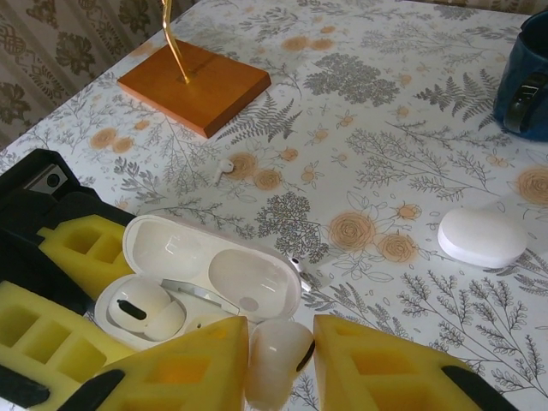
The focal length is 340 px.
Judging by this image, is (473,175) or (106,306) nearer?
(106,306)

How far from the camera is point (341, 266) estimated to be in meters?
0.287

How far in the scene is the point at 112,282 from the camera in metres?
0.108

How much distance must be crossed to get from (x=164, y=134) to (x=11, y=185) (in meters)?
0.317

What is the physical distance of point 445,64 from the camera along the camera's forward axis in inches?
16.00

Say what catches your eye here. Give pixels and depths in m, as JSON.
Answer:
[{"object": "earbud", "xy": [276, 360], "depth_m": 0.083}]

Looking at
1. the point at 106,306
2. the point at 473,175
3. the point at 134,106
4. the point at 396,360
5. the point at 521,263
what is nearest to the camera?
the point at 396,360

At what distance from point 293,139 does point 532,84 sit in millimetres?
221

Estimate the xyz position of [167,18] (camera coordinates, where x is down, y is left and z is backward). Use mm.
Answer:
(-230, 134, -407)

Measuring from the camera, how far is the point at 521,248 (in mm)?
242

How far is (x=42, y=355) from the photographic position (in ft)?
0.312

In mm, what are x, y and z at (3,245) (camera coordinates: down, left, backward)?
(14, 97, -117)

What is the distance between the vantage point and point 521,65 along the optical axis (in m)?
0.280

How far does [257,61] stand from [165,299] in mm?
457

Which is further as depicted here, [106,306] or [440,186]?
[440,186]

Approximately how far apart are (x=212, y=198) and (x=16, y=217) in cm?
24.3

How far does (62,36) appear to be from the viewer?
0.562 meters

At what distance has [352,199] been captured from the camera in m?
0.323
